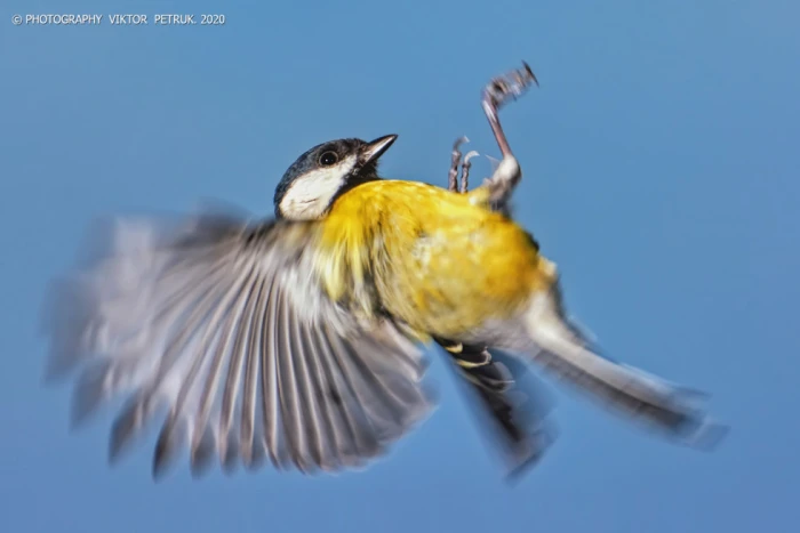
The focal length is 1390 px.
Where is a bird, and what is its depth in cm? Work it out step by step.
Location: (330, 320)
Edges: (42, 329), (701, 393)
Apparent size = sqrt((701 - 42)^2 + (393 - 329)^2) = 662 px
True size: about 15.3 cm
Distance from the camera = focal length * true size / apparent size = 1390 * 15.3 / 662 = 32.1 cm
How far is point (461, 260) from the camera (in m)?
0.32
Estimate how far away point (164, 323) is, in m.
0.31
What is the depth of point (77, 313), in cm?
29.4
